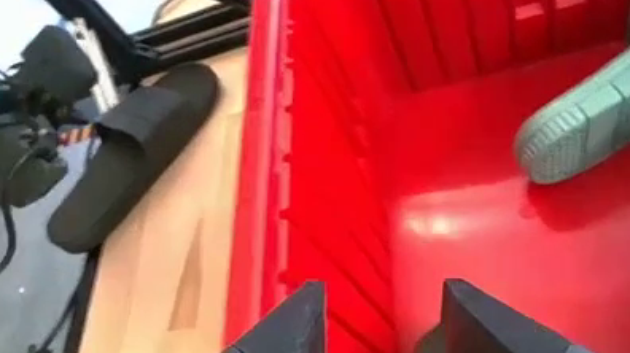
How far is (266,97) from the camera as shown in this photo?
27.7 cm

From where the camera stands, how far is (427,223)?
0.42m

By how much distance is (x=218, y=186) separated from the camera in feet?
1.72

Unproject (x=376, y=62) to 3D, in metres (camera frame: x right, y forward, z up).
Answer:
(0.055, 0.460, 0.100)

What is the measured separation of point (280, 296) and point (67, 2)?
51.9 cm

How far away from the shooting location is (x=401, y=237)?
42.3 centimetres

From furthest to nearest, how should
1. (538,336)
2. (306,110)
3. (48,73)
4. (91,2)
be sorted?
1. (91,2)
2. (48,73)
3. (306,110)
4. (538,336)

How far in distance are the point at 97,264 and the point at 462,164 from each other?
0.38m

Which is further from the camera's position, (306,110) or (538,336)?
(306,110)

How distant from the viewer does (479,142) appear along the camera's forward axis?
441 millimetres

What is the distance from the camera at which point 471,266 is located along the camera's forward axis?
1.272 feet

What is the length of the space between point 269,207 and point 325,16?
8.15 inches

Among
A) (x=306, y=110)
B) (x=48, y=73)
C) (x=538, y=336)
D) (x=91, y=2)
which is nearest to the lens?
(x=538, y=336)

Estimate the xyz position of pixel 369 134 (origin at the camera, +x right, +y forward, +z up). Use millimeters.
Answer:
(48, 446, 36)

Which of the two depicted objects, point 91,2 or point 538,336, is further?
point 91,2

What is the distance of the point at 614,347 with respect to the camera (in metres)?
0.32

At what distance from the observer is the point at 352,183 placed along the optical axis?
363mm

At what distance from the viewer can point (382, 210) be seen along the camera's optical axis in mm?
424

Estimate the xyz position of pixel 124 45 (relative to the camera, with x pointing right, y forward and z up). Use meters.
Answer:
(-0.231, 0.652, 0.159)

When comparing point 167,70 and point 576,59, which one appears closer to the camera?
point 576,59

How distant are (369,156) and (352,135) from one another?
3.7 cm

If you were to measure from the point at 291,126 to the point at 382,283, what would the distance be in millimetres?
159
